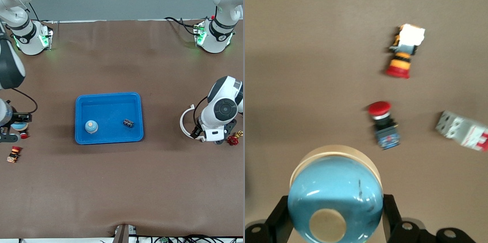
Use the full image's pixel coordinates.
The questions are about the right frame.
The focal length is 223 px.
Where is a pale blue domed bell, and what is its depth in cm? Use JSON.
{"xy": [335, 204], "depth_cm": 11.6}
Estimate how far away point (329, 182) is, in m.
0.120
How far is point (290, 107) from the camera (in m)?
0.370
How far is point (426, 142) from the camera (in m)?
0.426
